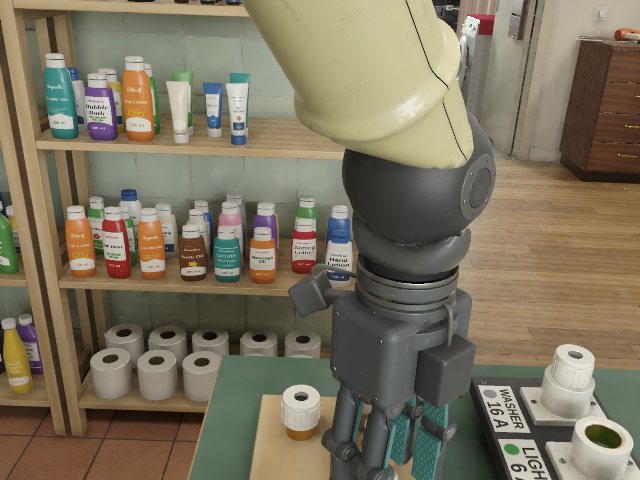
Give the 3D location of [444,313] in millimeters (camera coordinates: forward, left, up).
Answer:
(369, -75, -44)

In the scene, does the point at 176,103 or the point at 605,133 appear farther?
the point at 605,133

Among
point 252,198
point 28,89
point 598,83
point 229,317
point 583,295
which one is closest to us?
point 28,89

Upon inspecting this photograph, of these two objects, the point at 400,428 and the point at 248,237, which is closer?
the point at 400,428

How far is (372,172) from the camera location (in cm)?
32.6

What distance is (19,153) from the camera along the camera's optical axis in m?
1.411

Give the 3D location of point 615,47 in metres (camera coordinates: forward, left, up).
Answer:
(3.556, -1.717, 1.119)

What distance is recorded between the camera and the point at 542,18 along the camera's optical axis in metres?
3.981

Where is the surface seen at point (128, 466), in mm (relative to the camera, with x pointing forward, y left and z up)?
(1643, 514, -608)

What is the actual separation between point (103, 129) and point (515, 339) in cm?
162.3

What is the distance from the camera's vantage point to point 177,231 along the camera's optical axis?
65.44 inches

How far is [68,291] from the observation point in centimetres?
191.1

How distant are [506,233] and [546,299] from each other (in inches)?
26.79

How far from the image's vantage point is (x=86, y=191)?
1.708 metres

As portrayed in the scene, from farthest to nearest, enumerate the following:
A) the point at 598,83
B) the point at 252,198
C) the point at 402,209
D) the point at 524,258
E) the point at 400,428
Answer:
the point at 598,83 > the point at 524,258 > the point at 252,198 > the point at 400,428 > the point at 402,209

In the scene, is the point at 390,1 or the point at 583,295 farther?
the point at 583,295

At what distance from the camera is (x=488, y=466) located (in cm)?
54.0

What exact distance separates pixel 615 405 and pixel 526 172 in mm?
3724

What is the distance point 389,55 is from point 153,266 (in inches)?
53.82

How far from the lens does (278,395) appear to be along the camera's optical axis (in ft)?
1.985

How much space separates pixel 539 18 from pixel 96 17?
3289 millimetres

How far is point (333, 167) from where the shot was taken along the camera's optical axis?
173.1 cm

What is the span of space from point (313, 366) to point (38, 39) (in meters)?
1.293
